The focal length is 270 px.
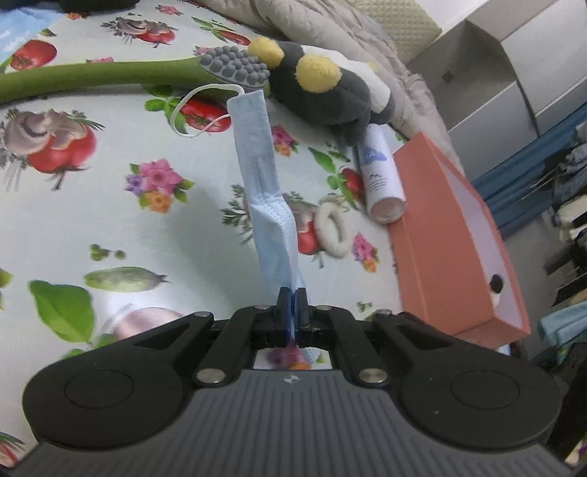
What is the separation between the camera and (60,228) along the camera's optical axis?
13.9cm

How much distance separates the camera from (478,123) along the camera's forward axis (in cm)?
160.1

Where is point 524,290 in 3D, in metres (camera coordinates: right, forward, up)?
(1.921, 1.614, -0.503)

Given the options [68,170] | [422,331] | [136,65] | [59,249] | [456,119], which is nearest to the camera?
[422,331]

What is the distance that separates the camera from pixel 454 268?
0.29 meters

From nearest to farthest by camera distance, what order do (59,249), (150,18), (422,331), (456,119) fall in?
(422,331) < (59,249) < (150,18) < (456,119)

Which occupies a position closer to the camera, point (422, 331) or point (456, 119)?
point (422, 331)

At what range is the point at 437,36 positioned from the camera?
4.738ft

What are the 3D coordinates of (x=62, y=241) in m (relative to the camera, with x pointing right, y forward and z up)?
(-0.155, 0.137, -0.008)

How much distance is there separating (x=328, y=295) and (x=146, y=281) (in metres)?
0.17

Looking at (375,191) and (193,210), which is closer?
(193,210)

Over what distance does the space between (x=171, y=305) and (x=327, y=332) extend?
0.391 feet

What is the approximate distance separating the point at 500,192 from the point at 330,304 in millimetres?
2514

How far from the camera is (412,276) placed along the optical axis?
342 millimetres

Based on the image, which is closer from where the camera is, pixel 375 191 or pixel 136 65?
pixel 136 65

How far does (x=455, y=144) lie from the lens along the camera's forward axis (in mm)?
1814

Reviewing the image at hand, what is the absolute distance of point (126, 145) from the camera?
0.667 feet

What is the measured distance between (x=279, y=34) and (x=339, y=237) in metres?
0.53

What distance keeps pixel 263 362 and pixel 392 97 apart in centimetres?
49.6

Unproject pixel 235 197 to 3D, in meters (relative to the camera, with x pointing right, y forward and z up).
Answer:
(-0.054, 0.256, 0.031)

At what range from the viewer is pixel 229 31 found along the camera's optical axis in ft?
1.41

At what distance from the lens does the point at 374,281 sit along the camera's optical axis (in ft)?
1.06

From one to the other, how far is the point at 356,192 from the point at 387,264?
0.387 feet
